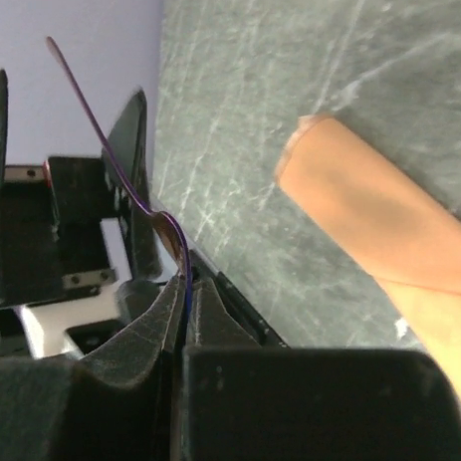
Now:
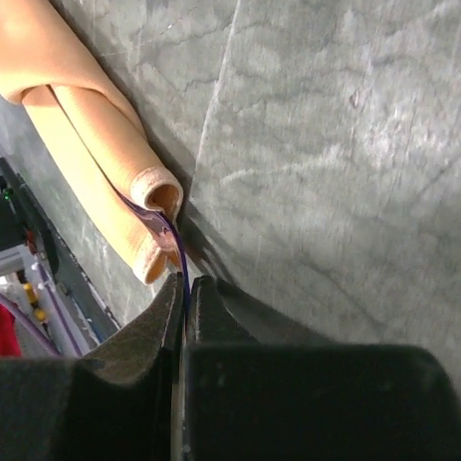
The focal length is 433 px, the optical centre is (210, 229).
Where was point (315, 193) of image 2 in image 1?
out of view
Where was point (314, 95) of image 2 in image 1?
out of view
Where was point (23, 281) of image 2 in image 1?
hidden
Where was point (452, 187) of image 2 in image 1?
out of view
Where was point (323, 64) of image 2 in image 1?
out of view
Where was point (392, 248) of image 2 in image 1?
out of view
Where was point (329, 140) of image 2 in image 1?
out of view
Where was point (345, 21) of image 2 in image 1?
out of view
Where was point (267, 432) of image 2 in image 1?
on the gripper
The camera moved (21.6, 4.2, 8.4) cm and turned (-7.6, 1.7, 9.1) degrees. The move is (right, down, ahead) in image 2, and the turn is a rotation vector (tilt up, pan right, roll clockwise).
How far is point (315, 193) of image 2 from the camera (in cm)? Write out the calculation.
In image 1: out of view, so can't triangulate
Depth ≈ 9.3 cm
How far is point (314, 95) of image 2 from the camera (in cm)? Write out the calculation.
In image 1: out of view, so can't triangulate
Depth ≈ 8.4 cm
